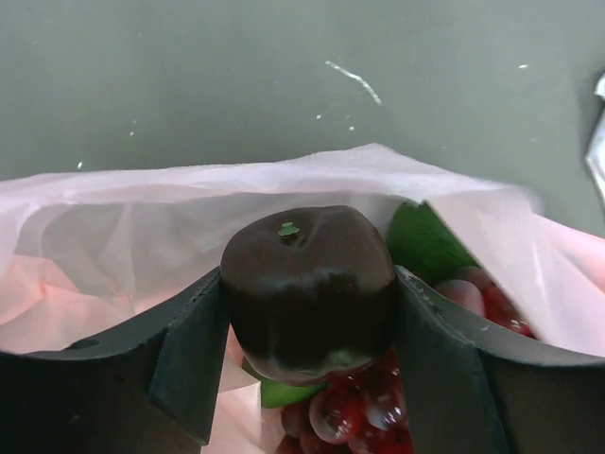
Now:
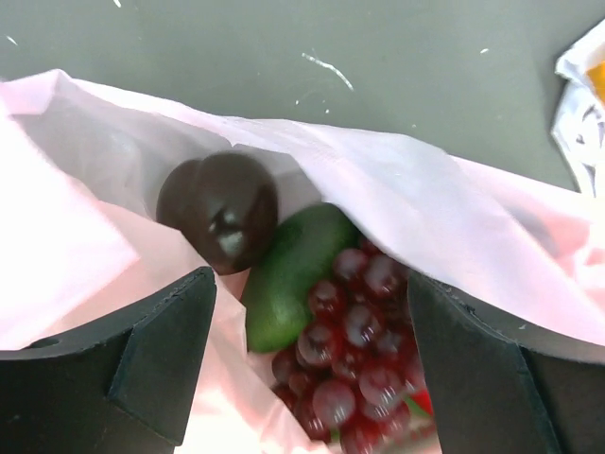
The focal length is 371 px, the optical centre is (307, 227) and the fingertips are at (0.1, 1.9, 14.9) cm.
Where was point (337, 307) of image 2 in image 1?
[359, 376]
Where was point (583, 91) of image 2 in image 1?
out of view
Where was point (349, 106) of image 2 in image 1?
[376, 122]
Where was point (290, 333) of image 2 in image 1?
[302, 393]
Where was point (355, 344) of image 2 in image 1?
[376, 427]
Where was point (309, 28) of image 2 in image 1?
[335, 33]
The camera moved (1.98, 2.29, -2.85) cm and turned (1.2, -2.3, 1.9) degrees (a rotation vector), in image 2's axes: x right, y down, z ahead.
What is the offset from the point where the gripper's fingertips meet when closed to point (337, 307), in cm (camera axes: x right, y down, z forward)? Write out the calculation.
Match in image 1: (359, 376)
Lens distortion: small
Without the rotation = (359, 376) rotated by (-1.2, 2.3, -1.9) degrees = (380, 384)
Disparity in y = 384 - 307 = 77 px
Pixels from centre = 384 - 227 = 157 px
Depth = (focal length × move down - pixels from centre × move ahead) / disparity = (371 × 2.29 - 157 × (-2.85)) / 77 = (849.59 - (-447.45)) / 77 = 1297.04 / 77 = 16.8 cm
Right of the camera = (x - centre x) × depth / focal length = (337 - 307) × 16.8 / 371 = 1.4 cm
Down from the camera = (y - centre y) × depth / focal length = (307 - 227) × 16.8 / 371 = 3.6 cm
Offset = (right, down, depth) - fingertips = (1.4, 3.6, 16.8) - (0.1, 1.9, 14.9) = (1.3, 1.7, 1.9) cm
Between the fingers? no
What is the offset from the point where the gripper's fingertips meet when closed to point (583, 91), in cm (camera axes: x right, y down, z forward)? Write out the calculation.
Match in image 1: out of view, so can't triangulate
Estimated depth ≈ 26.6 cm
Right of the camera ≈ 20.1 cm
Down from the camera ≈ -9.9 cm
Offset = (right, down, depth) - fingertips = (20.1, -9.9, 26.6) - (0.1, 1.9, 14.9) = (20.0, -11.8, 11.7) cm
Between the fingers? no
